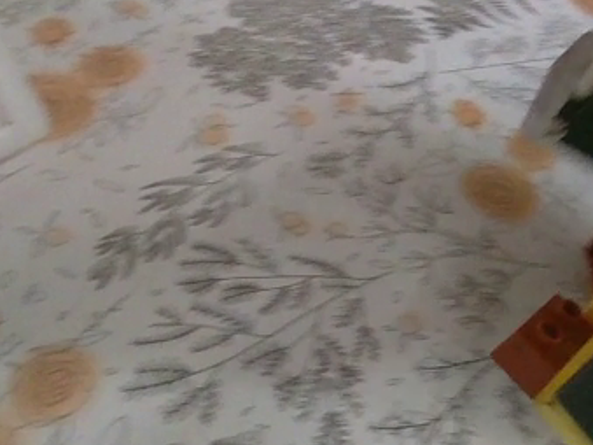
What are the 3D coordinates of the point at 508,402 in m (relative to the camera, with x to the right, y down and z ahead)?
(0.083, 0.070, 0.260)

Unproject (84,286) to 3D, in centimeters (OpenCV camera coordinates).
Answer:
(-8.2, 2.5, 26.5)

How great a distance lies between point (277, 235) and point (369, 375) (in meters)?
0.074

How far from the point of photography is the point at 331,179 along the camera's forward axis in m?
0.322

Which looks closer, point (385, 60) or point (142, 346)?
point (142, 346)

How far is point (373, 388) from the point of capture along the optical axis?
0.256 metres

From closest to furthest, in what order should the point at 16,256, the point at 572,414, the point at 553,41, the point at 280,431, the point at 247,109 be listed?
the point at 572,414
the point at 280,431
the point at 16,256
the point at 247,109
the point at 553,41

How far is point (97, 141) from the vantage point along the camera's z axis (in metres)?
0.314

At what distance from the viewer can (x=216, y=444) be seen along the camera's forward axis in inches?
9.16

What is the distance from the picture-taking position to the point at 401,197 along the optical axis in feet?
1.056

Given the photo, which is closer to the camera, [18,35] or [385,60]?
[18,35]

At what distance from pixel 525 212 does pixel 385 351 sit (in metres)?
0.113

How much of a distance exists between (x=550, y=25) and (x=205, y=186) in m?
0.266

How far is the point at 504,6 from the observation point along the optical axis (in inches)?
17.57

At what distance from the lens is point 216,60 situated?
0.363 meters

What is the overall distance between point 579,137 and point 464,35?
0.254m

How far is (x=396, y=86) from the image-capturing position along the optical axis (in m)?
0.375

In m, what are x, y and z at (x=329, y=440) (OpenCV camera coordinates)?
(0.012, 0.078, 0.239)

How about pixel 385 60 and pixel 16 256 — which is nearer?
pixel 16 256

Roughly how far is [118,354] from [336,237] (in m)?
0.107

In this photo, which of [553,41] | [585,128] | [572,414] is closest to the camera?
[585,128]

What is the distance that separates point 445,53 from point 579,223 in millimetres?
132

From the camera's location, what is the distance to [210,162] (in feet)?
1.042
